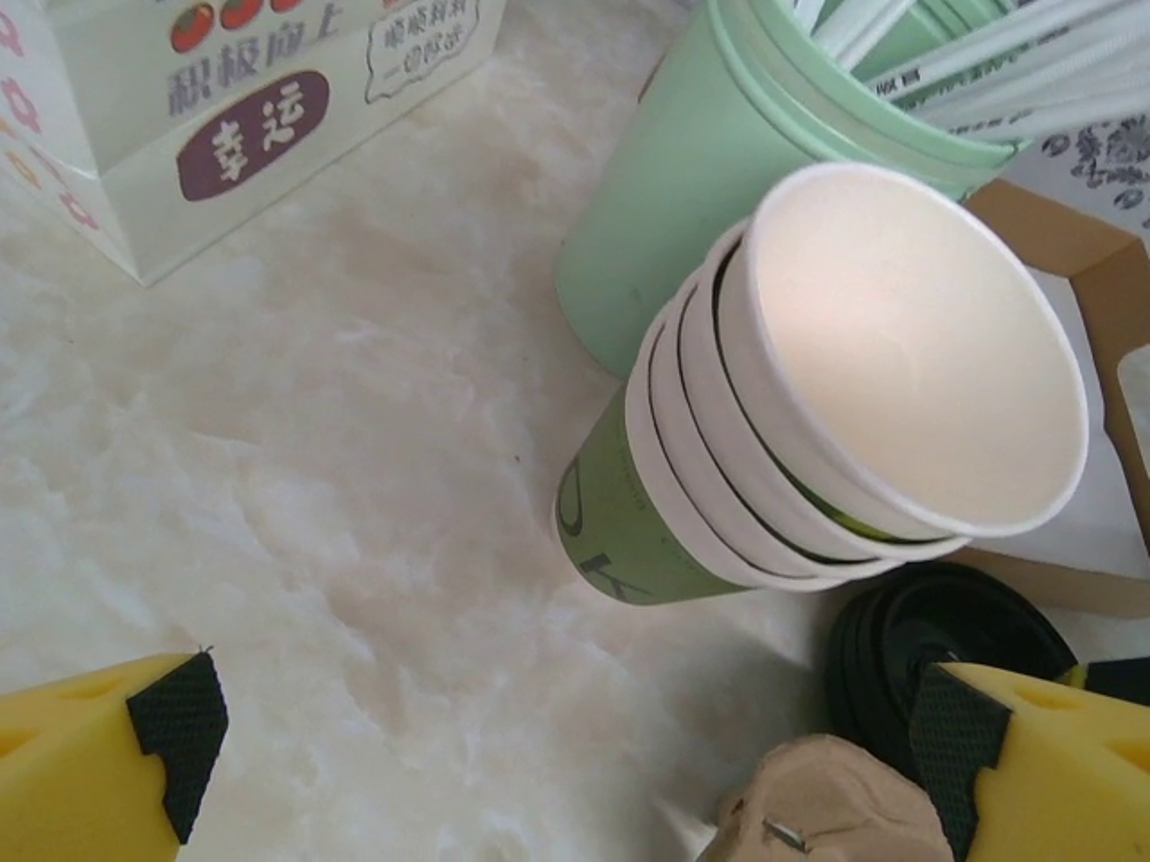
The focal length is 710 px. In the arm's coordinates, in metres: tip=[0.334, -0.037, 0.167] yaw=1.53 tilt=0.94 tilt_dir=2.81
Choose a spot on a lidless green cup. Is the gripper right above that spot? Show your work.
Lidless green cup: at (744, 106)
Spot straight below the gripper: (387, 732)
Gap right in the image ≈ 0.060 m
Gap up in the image ≈ 0.159 m
Image right, in the arm's axes = (cos(yaw), sin(yaw)) = (cos(1.53), sin(1.53)) = (0.041, 0.999)
Image up, in the arm's axes = (-sin(yaw), cos(yaw)) = (-0.999, 0.041)
Move = gap right × image right + gap up × image up = 0.060 × (0.041, 0.999) + 0.159 × (-0.999, 0.041) = (-0.156, 0.066) m
New position = tip + move = (0.334, -0.037) + (-0.156, 0.066) = (0.178, 0.029) m
Length of the move = √((-0.156)² + 0.066²) = 0.169 m
Lined up (within 0.02 m)? 0.169 ≥ 0.02, so no
